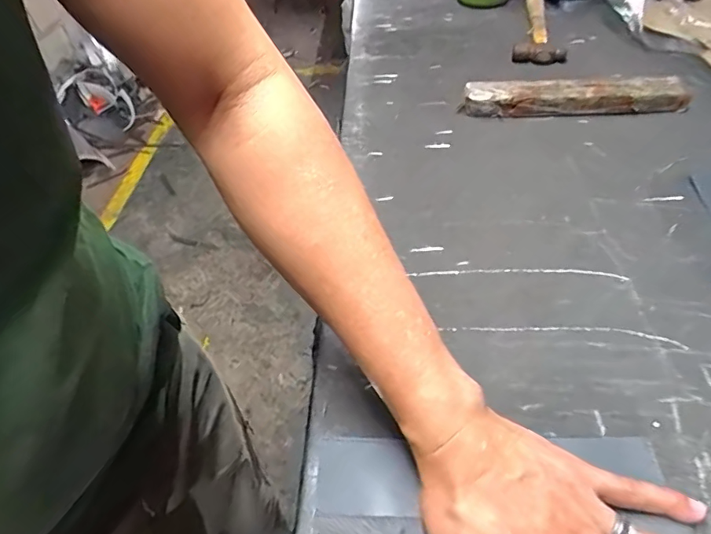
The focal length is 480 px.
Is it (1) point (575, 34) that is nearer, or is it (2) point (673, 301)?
(2) point (673, 301)

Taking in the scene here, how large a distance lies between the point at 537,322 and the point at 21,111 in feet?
1.19

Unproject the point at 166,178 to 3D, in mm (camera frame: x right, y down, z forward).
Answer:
(-863, -403, 2187)

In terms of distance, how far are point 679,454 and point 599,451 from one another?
0.165ft

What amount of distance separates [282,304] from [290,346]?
15.1 cm

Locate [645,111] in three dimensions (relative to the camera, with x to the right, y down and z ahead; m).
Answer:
(0.357, -0.191, 0.585)

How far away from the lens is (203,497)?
60.4 cm

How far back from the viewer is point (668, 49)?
0.68 m

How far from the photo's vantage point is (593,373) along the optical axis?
35.8cm

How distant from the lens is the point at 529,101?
1.926ft

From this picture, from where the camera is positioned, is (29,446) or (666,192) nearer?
(29,446)

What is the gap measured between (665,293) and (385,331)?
27.2 cm

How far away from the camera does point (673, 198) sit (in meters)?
0.48

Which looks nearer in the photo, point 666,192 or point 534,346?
point 534,346

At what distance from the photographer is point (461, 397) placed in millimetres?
287

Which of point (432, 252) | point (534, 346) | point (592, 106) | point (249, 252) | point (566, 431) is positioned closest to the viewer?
point (566, 431)

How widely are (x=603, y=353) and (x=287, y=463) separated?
1.01 metres

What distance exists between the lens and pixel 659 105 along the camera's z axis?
580 millimetres

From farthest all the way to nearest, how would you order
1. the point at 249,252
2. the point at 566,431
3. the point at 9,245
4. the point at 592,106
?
the point at 249,252 > the point at 592,106 > the point at 566,431 > the point at 9,245

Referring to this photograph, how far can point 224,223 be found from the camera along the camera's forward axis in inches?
73.95

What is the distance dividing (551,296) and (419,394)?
0.616 ft

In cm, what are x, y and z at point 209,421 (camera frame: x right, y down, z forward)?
(-16.2, 17.1, 53.4)

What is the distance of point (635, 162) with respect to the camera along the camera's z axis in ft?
1.71
